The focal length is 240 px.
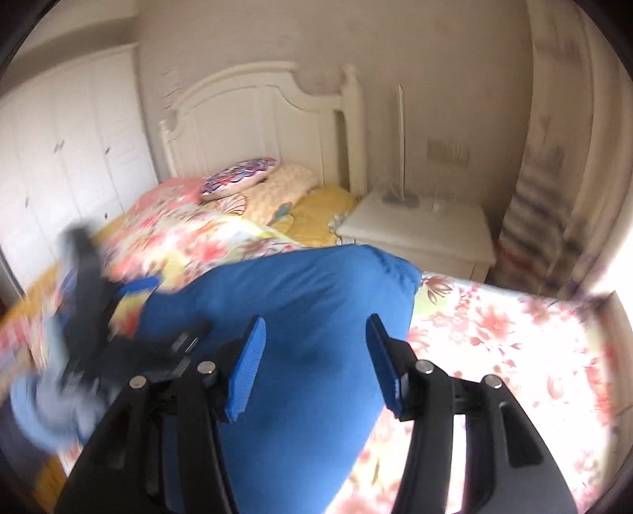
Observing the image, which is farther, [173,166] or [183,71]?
[173,166]

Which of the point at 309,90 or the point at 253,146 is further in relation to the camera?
the point at 253,146

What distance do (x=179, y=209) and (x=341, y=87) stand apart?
833 millimetres

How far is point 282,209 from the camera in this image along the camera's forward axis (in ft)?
3.25

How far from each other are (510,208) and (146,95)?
2.65 m

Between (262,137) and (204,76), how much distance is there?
0.69 m

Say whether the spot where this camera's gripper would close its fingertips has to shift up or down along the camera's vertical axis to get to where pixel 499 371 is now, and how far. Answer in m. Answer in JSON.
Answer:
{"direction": "down", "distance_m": 0.110}

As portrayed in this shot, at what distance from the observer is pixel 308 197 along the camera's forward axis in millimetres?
1102

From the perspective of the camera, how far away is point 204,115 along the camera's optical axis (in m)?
1.25

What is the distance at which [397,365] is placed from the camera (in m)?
0.08

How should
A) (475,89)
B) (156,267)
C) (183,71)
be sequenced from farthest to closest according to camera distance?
(183,71) > (475,89) > (156,267)

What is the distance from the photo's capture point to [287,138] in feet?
3.68

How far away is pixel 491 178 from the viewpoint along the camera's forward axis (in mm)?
810

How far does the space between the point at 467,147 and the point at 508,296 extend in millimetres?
762

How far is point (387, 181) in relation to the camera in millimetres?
1062

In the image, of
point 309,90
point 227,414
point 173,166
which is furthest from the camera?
point 173,166

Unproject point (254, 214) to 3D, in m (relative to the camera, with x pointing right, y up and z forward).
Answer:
(-0.238, 0.184, 0.916)

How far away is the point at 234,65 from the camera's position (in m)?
1.01

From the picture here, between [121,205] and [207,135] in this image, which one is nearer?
[207,135]

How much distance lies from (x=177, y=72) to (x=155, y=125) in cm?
56.6

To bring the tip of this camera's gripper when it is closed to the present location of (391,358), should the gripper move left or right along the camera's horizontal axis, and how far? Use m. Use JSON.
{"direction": "right", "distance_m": 0.027}

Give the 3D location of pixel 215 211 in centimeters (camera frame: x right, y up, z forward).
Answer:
(-25.2, 12.8, 57.4)

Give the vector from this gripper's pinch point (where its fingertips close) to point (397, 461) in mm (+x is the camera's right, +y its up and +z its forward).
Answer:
(80, -161, 45)

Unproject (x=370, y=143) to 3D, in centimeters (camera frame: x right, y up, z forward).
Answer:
(24.6, 53.4, 99.4)

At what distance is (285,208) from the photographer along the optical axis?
1.00 meters

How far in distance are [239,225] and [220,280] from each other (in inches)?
13.95

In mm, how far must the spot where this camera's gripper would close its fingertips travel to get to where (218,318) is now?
115
